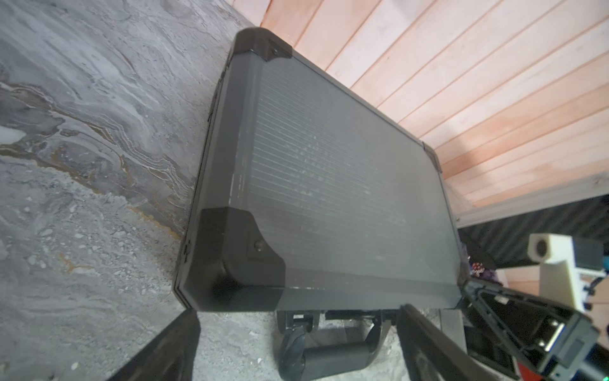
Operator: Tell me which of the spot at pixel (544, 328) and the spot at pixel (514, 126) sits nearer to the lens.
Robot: The spot at pixel (544, 328).
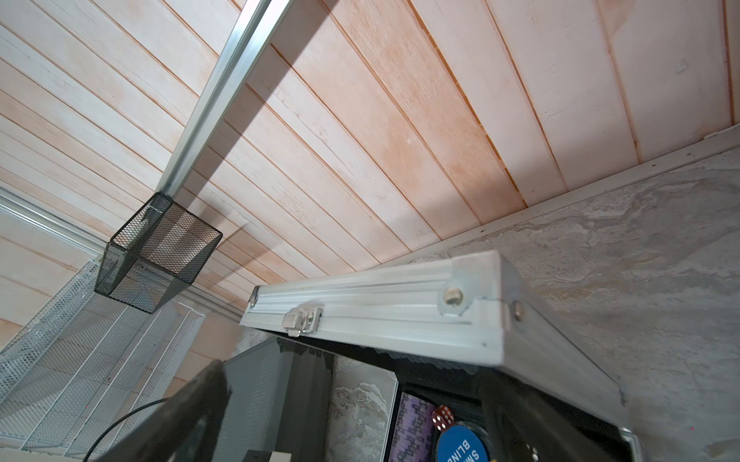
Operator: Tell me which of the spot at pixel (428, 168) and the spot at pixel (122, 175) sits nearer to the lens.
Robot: The spot at pixel (428, 168).
